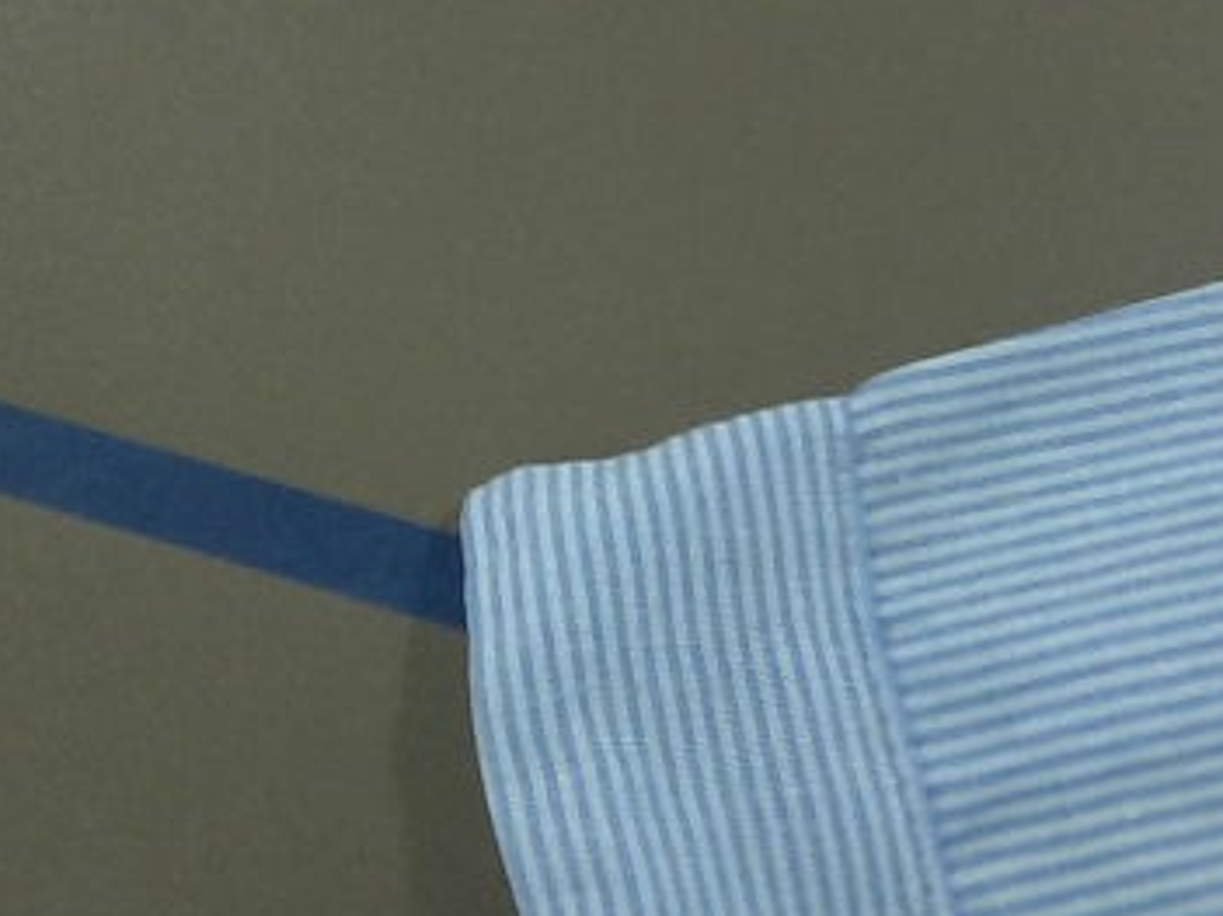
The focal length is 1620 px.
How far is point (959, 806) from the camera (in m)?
0.16
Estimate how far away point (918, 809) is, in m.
0.16
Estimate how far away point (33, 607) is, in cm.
17.9
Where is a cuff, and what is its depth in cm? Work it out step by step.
Location: (681, 792)
Edges: (495, 841), (904, 755)
Size in pixels = √((904 − 495)² + (841 − 755)²) = 418 px
Real size ≈ 4.2 cm
Distance from the camera = focal length × real size ÷ size in pixels = 1620 × 4.2 ÷ 418 = 16.3 cm
